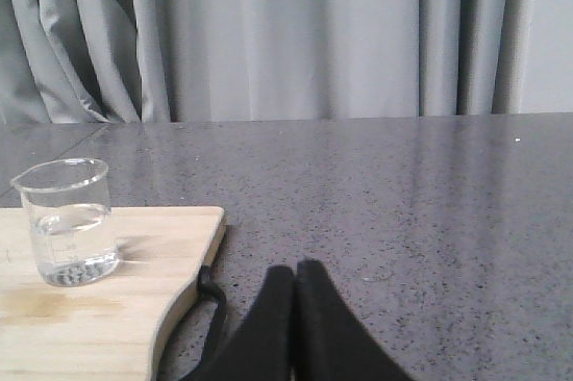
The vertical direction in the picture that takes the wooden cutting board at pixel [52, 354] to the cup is up.
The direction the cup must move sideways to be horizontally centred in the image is right.
